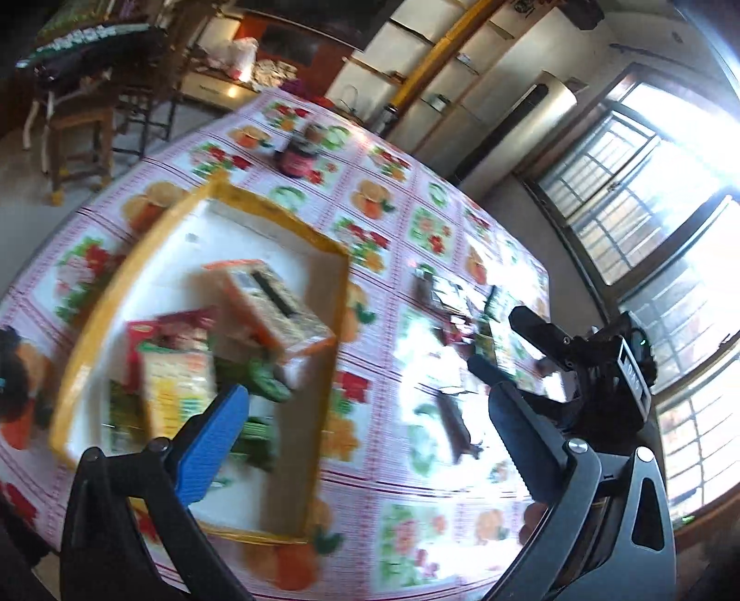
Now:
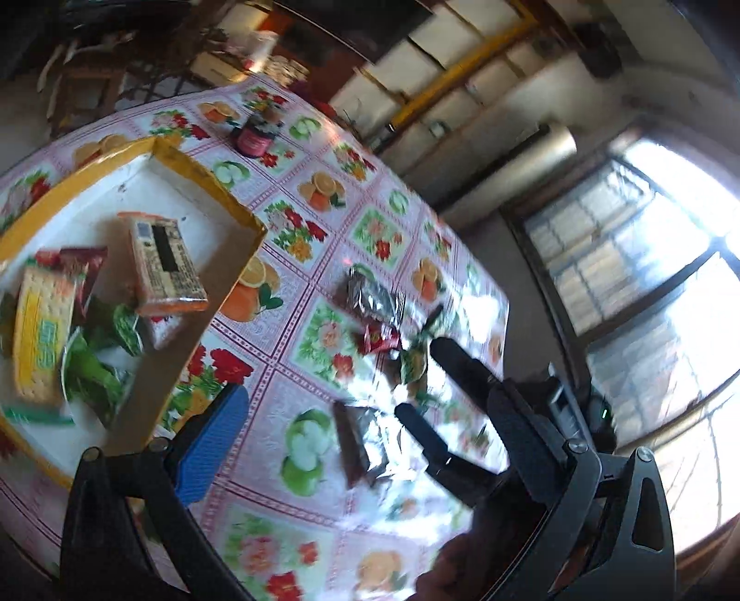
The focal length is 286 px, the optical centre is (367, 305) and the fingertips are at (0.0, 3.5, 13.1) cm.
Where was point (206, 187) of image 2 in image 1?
[279, 220]
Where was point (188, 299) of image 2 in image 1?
[318, 339]
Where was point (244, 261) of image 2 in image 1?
[342, 287]
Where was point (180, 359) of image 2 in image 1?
[323, 393]
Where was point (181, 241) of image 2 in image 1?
[281, 282]
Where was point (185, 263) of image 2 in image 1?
[296, 303]
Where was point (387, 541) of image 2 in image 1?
[490, 502]
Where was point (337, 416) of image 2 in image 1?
[439, 405]
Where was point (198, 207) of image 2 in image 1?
[275, 242]
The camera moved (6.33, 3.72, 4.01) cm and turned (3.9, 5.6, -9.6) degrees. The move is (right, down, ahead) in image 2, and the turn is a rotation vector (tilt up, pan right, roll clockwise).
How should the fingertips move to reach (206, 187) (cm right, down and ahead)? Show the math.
Same point in image 1: (279, 220)
Lens distortion: too large to triangulate
Estimated depth: about 25.0 cm
Right of the camera: about -17.0 cm
Down from the camera: about -12.6 cm
Offset = (right, down, depth) - fingertips = (-17.0, -12.6, 25.0) - (0.0, 3.5, 13.1) = (-17.0, -16.1, 11.9) cm
Between the fingers? no
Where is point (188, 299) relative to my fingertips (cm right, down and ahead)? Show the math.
Same point in image 1: (318, 339)
Lens distortion: too large to triangulate
Estimated depth: about 17.8 cm
Right of the camera: about -13.0 cm
Down from the camera: about -0.4 cm
Offset = (right, down, depth) - fingertips = (-13.0, -0.4, 17.8) - (0.0, 3.5, 13.1) = (-13.0, -3.9, 4.7) cm
Between the fingers? no
